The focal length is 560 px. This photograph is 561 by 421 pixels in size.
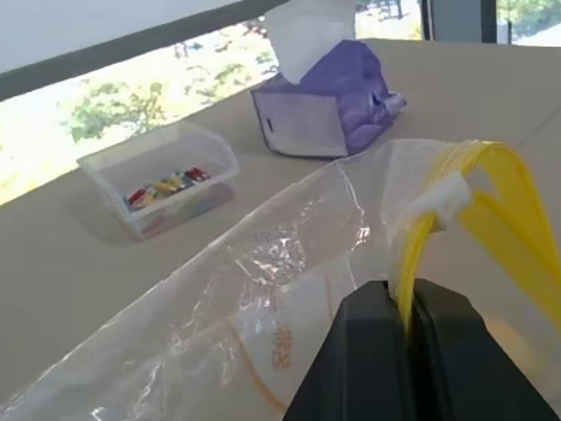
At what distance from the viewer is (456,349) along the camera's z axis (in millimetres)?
68

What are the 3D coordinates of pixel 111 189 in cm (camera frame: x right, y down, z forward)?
(-13.2, -1.6, 46.1)

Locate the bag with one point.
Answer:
(245,336)

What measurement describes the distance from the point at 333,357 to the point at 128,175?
1.427ft

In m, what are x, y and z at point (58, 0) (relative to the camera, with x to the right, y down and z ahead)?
(-0.256, -0.243, 0.700)

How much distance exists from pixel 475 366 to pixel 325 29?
0.462 m

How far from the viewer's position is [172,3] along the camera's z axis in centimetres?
78.2

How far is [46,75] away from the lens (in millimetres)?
713

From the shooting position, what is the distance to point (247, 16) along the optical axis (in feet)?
2.811

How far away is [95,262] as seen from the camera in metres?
0.423

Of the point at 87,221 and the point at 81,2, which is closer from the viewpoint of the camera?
the point at 87,221

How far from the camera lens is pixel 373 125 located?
485 millimetres

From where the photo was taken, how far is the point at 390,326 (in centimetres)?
7.4

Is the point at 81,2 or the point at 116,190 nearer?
the point at 116,190

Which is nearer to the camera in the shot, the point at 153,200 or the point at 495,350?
the point at 495,350

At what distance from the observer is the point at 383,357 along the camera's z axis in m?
0.069

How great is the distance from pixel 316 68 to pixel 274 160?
0.089 meters

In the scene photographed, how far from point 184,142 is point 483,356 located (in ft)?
1.498
